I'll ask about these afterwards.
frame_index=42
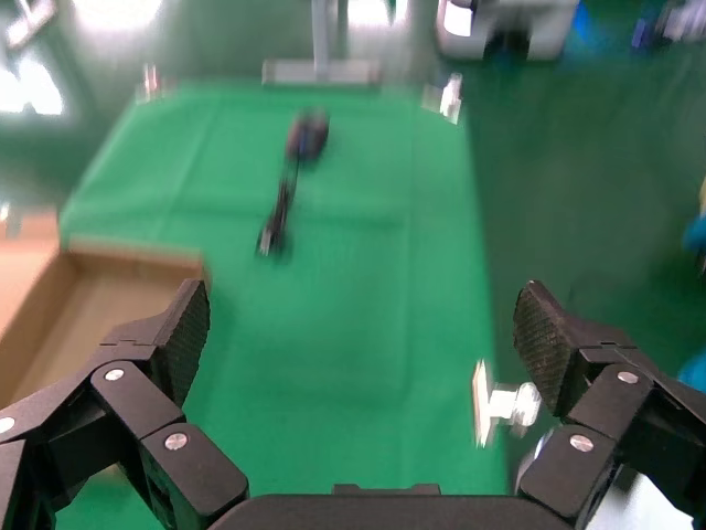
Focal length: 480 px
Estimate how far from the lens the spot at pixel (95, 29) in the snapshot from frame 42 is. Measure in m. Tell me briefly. Around 2.58 m.
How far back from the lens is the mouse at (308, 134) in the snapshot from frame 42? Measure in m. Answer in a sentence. Its depth is about 0.74 m.
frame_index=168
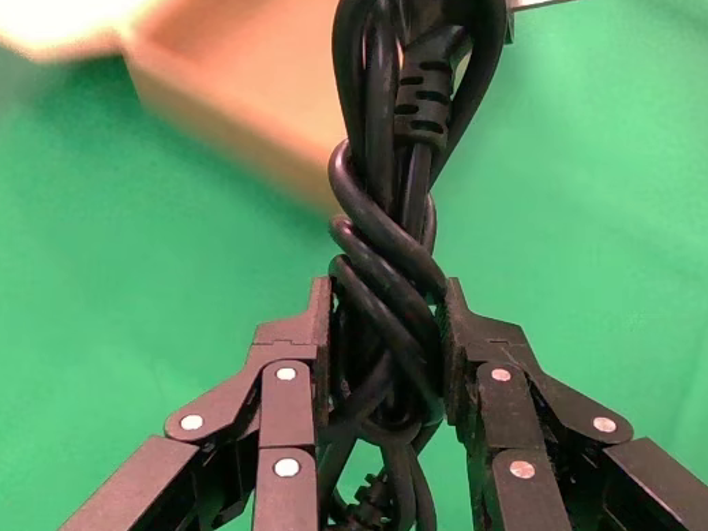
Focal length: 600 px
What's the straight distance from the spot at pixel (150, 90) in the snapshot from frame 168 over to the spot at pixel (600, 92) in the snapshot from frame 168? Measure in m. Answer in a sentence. The distance is about 0.35 m.
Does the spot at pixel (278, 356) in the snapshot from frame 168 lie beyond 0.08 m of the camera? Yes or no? Yes.
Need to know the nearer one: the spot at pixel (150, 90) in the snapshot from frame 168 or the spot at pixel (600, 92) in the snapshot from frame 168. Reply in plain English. Closer: the spot at pixel (150, 90) in the snapshot from frame 168
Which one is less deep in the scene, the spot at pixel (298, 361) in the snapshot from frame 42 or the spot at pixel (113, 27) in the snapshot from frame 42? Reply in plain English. Should be the spot at pixel (298, 361) in the snapshot from frame 42.
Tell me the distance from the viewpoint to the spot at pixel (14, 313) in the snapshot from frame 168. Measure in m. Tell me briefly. Close to 0.35 m.
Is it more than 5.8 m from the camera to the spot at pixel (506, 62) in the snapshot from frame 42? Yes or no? No.
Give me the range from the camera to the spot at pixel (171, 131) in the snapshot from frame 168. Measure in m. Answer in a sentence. The camera is 0.41 m from the spot at pixel (171, 131) in the snapshot from frame 168.
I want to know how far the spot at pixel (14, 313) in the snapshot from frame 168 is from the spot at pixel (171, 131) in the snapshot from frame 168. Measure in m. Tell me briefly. Best guess: 0.16 m.
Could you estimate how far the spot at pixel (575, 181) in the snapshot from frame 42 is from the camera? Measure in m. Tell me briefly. Depth: 1.82 m.
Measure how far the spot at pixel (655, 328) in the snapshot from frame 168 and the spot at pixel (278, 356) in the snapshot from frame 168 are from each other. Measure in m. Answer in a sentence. I'd say 0.36 m.
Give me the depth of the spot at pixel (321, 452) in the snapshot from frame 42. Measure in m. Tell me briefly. 0.48 m or so.
